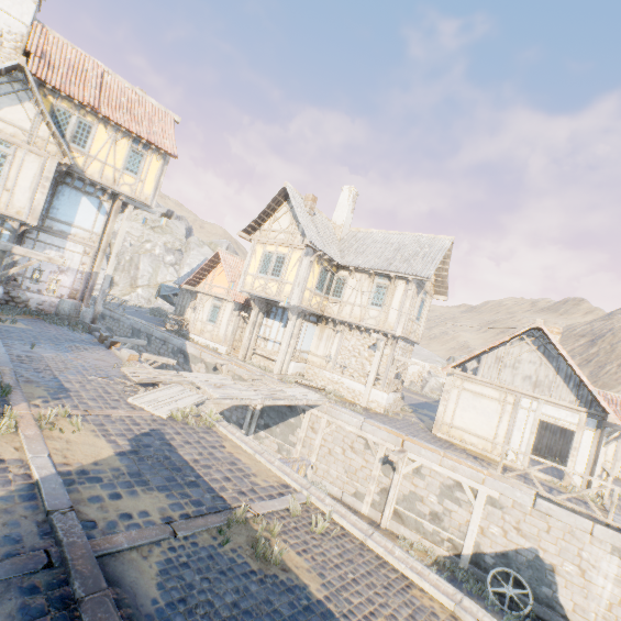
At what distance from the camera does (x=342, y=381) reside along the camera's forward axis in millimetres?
19362

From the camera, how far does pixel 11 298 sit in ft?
50.4

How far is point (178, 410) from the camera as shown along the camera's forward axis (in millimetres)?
8898

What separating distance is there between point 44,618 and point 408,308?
55.5 feet

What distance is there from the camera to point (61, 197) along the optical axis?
16.2 metres

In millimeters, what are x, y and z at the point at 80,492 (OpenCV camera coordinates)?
(-3233, 2566, 4842)

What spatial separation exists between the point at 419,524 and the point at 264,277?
42.6 feet

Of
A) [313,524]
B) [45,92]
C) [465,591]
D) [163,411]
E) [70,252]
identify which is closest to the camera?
[313,524]

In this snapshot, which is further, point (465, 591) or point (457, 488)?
point (457, 488)

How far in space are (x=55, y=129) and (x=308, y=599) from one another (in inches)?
724

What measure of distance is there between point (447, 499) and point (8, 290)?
2010cm

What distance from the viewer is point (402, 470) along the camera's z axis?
1357 centimetres

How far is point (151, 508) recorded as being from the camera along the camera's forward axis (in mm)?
5000

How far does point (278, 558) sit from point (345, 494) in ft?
35.6

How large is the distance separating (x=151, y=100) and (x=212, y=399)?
1816cm

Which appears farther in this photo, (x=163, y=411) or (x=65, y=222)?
(x=65, y=222)

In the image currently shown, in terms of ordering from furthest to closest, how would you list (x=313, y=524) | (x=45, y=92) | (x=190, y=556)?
(x=45, y=92) > (x=313, y=524) > (x=190, y=556)

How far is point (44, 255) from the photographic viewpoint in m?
9.22

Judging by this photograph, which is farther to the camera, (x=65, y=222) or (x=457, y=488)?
(x=65, y=222)

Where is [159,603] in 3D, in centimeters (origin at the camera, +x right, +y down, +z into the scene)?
(-156, 303, 360)

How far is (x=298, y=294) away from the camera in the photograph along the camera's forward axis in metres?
17.8

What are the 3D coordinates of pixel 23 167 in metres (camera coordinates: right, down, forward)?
(-12.05, -5.99, 14.23)

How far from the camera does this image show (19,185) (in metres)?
14.2
